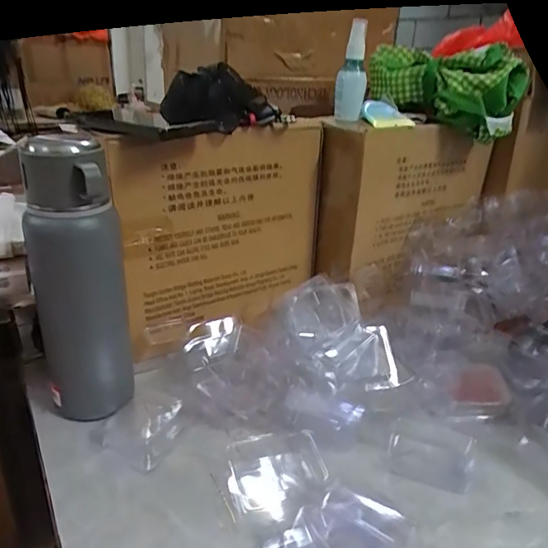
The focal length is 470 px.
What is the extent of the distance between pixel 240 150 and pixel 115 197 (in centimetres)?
17.1

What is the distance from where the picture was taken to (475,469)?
43.9cm

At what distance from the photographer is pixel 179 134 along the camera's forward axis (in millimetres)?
483

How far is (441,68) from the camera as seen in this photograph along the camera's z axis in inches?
25.22

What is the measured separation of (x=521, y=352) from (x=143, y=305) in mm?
488

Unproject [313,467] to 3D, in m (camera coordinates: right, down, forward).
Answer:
(0.038, 0.183, 0.442)

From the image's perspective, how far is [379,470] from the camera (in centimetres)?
44.5

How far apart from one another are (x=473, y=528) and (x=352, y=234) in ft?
1.17

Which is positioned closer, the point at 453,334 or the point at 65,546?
the point at 65,546

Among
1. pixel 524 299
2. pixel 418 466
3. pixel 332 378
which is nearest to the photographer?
pixel 418 466

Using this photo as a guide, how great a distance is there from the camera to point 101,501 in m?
0.41

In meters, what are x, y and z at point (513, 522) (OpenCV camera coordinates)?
(0.202, 0.211, 0.397)

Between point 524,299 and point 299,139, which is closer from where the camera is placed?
point 299,139

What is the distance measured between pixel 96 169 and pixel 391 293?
0.48 metres

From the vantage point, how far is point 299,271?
68.5 cm

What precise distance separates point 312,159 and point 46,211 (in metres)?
0.34

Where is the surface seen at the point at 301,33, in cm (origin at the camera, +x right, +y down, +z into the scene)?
(4.4, -38.9, 76.1)

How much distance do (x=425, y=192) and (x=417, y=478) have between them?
401 mm

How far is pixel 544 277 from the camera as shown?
657 mm

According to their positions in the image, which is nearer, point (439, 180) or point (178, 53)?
point (439, 180)

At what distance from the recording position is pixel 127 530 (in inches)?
14.88

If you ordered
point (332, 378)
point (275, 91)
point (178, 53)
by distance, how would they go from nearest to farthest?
1. point (332, 378)
2. point (275, 91)
3. point (178, 53)

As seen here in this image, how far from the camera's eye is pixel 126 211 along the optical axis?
0.50 m
